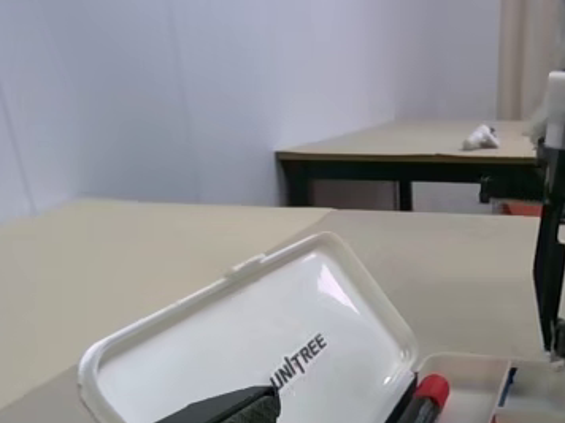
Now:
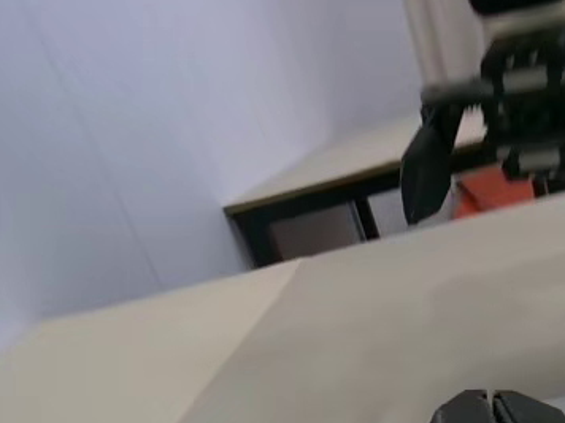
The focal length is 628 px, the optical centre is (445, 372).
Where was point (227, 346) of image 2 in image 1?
[247, 261]
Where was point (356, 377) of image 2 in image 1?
hidden
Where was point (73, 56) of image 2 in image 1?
out of view
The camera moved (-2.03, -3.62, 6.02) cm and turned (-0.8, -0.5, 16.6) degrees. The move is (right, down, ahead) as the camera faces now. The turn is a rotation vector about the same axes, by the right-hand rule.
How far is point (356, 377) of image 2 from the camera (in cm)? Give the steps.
In image 1: hidden, so can't triangulate
Estimated depth ≈ 43.2 cm
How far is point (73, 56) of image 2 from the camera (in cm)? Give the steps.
In image 1: out of view, so can't triangulate
Estimated depth ≈ 88.4 cm
